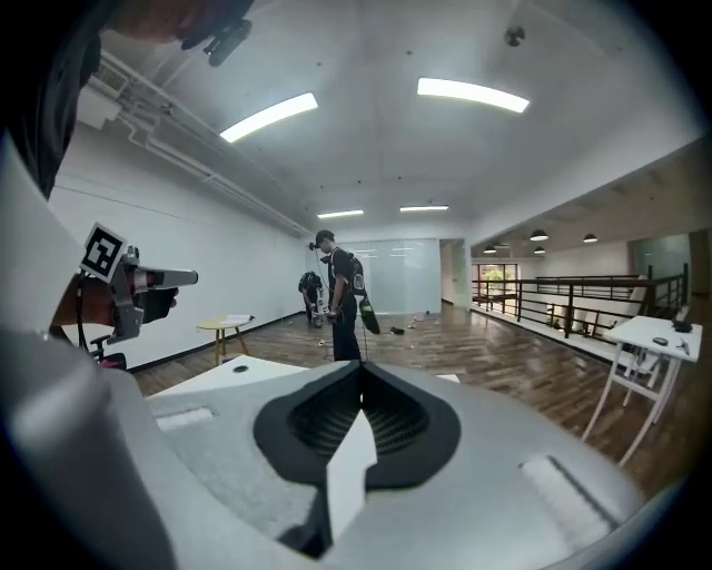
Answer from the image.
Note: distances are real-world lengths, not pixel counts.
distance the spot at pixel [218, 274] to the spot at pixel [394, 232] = 164.9 in
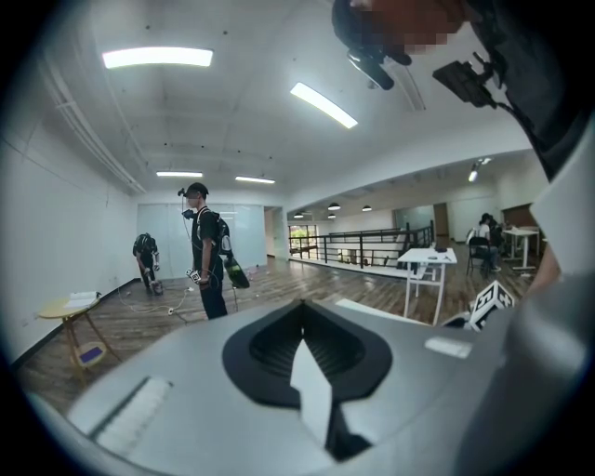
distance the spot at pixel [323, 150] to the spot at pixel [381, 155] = 70.3 in
